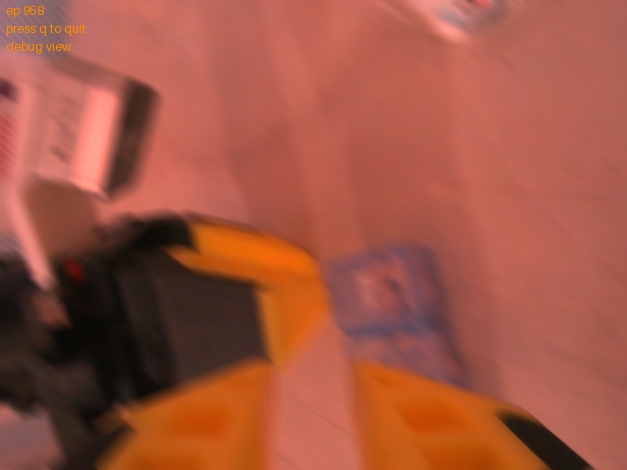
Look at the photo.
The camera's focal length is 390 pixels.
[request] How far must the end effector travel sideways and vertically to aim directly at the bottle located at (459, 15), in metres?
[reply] 0.045 metres right and 0.082 metres up.
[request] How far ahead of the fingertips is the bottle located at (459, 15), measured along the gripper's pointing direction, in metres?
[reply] 0.069 metres.
